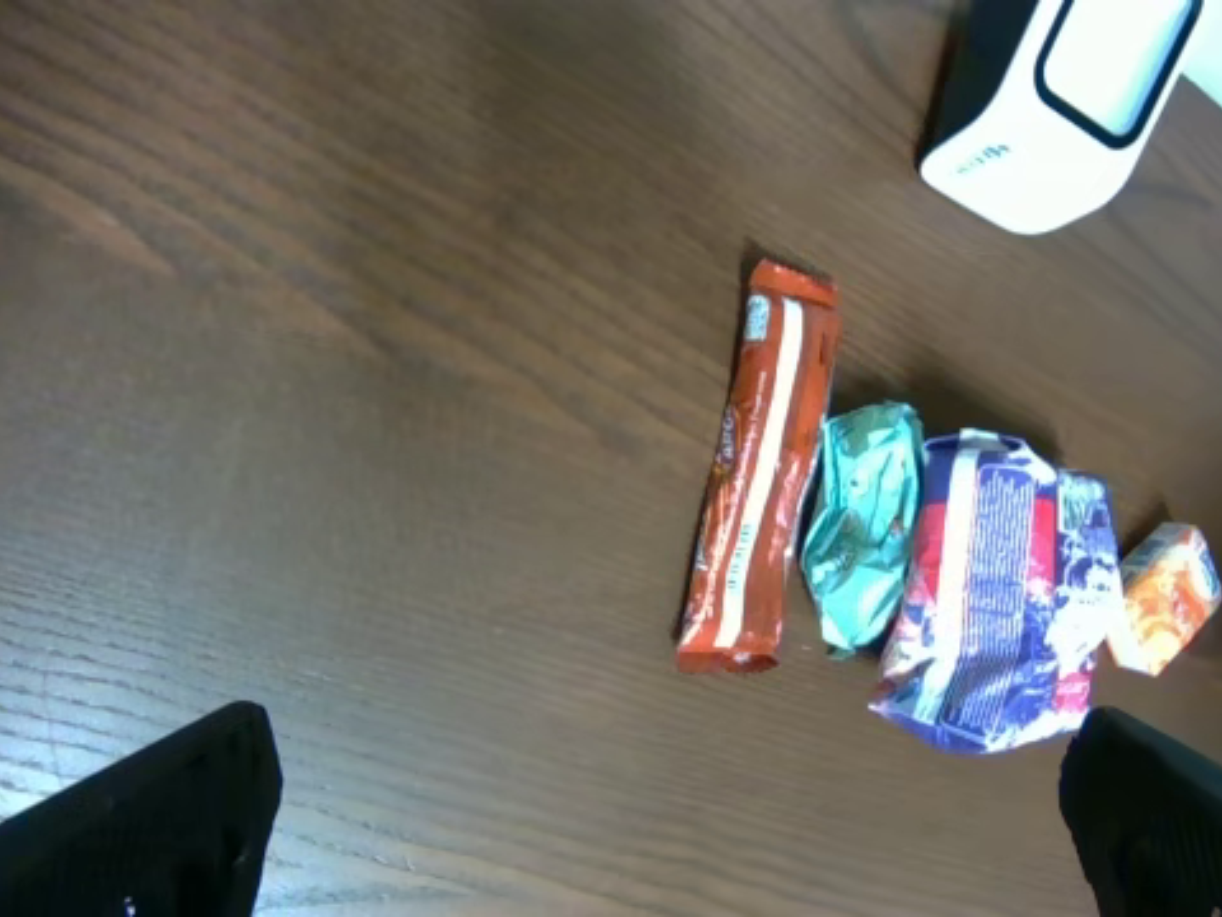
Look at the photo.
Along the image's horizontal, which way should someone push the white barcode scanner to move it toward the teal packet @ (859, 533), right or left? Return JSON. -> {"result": "left"}
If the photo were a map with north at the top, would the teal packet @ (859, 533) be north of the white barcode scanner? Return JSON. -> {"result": "no"}
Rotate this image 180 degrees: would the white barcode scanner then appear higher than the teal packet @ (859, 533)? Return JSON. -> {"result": "no"}
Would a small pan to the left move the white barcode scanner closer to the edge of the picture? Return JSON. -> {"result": "yes"}
